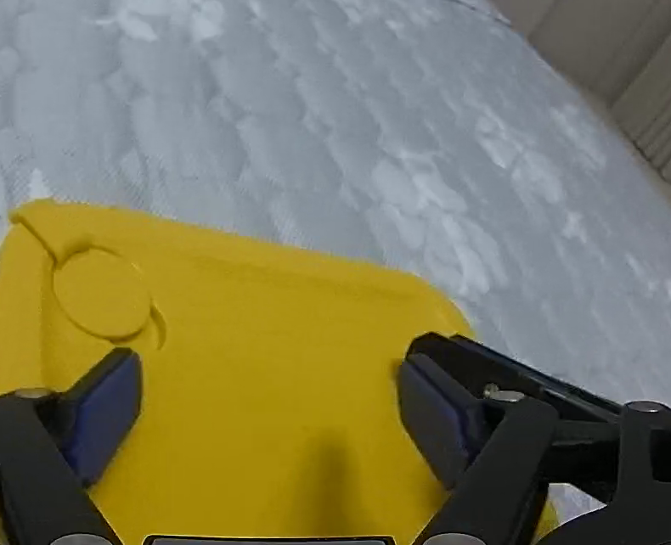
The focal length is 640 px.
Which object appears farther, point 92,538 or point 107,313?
point 107,313

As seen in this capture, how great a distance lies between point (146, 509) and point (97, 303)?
0.194 ft

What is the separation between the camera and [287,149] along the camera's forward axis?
1.338 feet

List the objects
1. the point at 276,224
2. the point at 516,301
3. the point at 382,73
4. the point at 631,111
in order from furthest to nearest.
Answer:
1. the point at 631,111
2. the point at 382,73
3. the point at 516,301
4. the point at 276,224

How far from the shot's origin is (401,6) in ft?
2.659

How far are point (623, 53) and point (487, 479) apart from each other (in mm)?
1864

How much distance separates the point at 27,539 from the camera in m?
0.062

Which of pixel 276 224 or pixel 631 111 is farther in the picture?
pixel 631 111

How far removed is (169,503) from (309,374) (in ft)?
0.220

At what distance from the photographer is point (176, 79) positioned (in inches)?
15.62

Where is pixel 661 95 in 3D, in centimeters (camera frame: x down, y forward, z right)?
(-47.7, 159.9, 94.1)

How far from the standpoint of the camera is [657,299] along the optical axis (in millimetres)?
591

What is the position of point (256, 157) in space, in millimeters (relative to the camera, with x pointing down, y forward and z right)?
(-70, 384, -48)

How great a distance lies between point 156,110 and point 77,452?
29.5 centimetres

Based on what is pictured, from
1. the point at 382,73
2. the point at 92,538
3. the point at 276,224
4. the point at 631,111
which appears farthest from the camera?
the point at 631,111

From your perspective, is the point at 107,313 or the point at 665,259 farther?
the point at 665,259

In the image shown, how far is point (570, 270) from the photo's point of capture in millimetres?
519

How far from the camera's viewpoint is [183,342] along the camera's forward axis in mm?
182

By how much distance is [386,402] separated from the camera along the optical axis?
213mm

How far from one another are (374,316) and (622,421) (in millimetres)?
147

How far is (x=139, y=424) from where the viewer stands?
6.31 inches

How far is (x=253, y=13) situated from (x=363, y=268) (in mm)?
378

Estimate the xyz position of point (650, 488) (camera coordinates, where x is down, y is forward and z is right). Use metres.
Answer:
(0.029, 0.074, 0.042)
